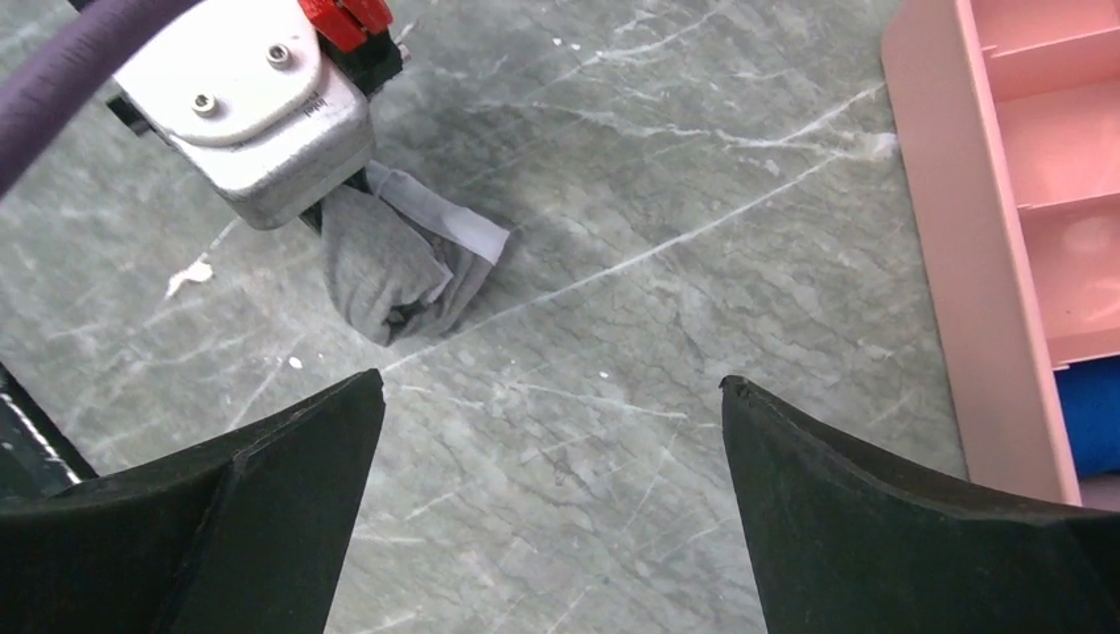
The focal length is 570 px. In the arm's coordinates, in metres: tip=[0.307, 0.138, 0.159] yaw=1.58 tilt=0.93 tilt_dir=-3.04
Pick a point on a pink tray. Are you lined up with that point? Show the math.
Pink tray: at (1001, 65)
Going straight down, the gripper lands at: (596, 365)
Error right in the image ~ 0.173 m
Error up in the image ~ 0.127 m
Image right, in the arm's axes = (cos(yaw), sin(yaw)) = (cos(1.58), sin(1.58)) = (-0.009, 1.000)
Image up, in the arm's axes = (-sin(yaw), cos(yaw)) = (-1.000, -0.009)
Move = error right * image right + error up * image up = 0.173 * (-0.009, 1.000) + 0.127 * (-1.000, -0.009) = (-0.129, 0.172) m
Goal = tip + move = (0.307, 0.138) + (-0.129, 0.172) = (0.178, 0.310) m
Distance to move = sqrt((-0.129)**2 + 0.172**2) = 0.215 m
Lined up (within 0.02 m)? 0.215 >= 0.02, so no
